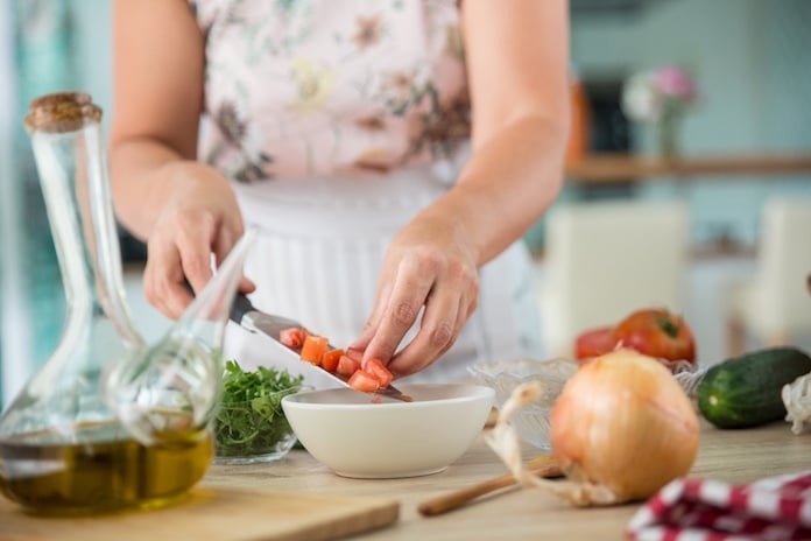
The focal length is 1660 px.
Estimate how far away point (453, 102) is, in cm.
154.0
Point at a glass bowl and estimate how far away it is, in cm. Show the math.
Position in the image: (521, 374)
Opposite edges: (500, 362), (550, 448)
Size in pixels = sqrt((550 - 500)^2 + (448 - 362)^2) = 99 px
Real size: about 6.8 cm
Depth = focal length * real size / size in pixels = 1660 * 6.8 / 99 = 114.0 cm
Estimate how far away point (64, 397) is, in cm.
93.4
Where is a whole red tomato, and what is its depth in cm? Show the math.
Position in the image: (657, 335)
Opposite edges: (618, 324), (695, 344)
Size in pixels = sqrt((695 - 618)^2 + (344 - 324)^2) = 80 px
Real size: about 6.6 cm
Depth = focal length * real size / size in pixels = 1660 * 6.6 / 80 = 136.9 cm
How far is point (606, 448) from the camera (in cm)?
93.7
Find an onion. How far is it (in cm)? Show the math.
Position in the image: (611, 430)
Opposite edges: (494, 449), (697, 416)
Size in pixels = sqrt((697 - 494)^2 + (449 - 416)^2) = 206 px
Real size: about 11.7 cm
Depth = focal length * real size / size in pixels = 1660 * 11.7 / 206 = 94.3 cm
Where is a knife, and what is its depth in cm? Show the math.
Position in the image: (277, 325)
Opposite edges: (233, 304), (410, 400)
Size in pixels = sqrt((410 - 233)^2 + (400 - 304)^2) = 201 px
Real size: about 13.9 cm
Depth = focal length * real size / size in pixels = 1660 * 13.9 / 201 = 114.8 cm
